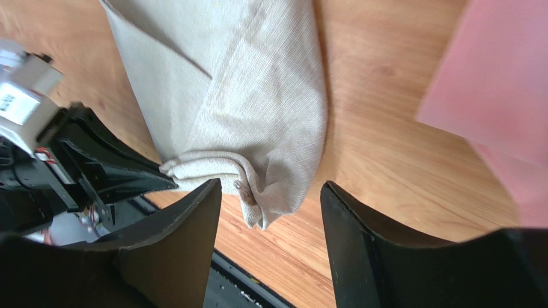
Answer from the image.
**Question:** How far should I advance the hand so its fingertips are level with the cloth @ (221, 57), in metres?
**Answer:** 0.132 m more.

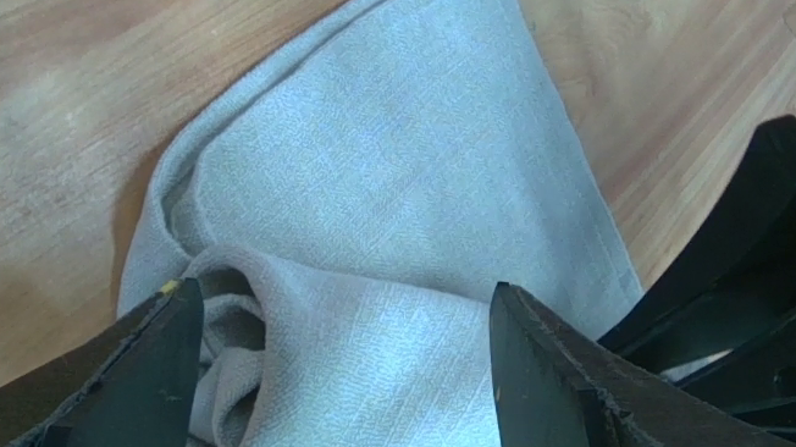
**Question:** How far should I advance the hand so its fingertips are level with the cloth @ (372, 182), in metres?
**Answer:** 0.077 m more.

